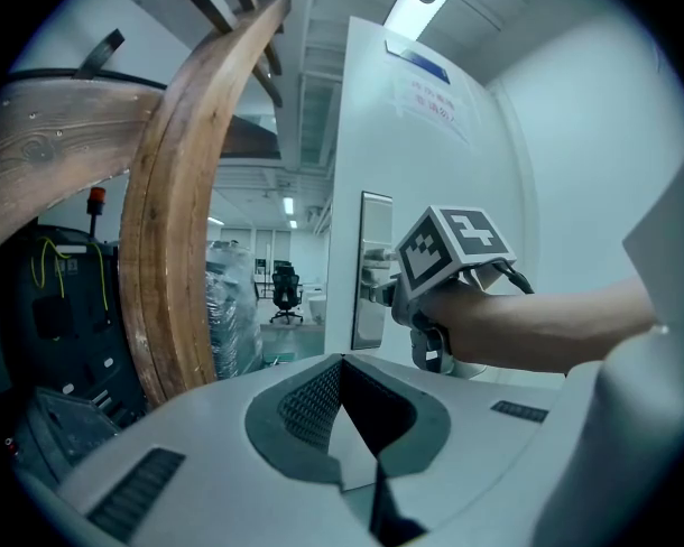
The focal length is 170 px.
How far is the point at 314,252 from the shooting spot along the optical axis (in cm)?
351.4

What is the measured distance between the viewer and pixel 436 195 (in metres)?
0.364

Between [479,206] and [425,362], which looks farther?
[479,206]

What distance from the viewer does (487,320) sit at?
120 millimetres

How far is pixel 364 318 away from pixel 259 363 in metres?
1.157

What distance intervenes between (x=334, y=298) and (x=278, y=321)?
2.950 m

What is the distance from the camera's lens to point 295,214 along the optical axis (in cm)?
334.3

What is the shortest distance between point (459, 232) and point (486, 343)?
10.2cm

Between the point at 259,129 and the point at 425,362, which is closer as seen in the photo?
the point at 425,362

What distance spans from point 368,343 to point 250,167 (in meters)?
2.821

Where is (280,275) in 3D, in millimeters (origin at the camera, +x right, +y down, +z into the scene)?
(-1121, 31, 2998)

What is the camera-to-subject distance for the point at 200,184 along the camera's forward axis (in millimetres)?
283

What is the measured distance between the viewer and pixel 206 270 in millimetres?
632

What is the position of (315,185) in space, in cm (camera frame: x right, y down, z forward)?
(-47.2, -159.4, 283.4)

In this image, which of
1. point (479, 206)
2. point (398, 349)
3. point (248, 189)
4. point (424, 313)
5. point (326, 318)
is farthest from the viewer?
point (248, 189)

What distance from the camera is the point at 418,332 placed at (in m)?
0.169

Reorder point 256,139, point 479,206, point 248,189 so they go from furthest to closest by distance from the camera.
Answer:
point 248,189 → point 256,139 → point 479,206

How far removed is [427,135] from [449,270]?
45.2 centimetres

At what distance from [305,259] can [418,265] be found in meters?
3.462

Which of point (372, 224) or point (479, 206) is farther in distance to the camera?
point (479, 206)

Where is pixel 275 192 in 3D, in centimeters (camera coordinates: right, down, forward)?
(-131.2, -161.1, 302.4)

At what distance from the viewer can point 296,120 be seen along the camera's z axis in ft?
4.060

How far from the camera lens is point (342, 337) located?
0.325 meters
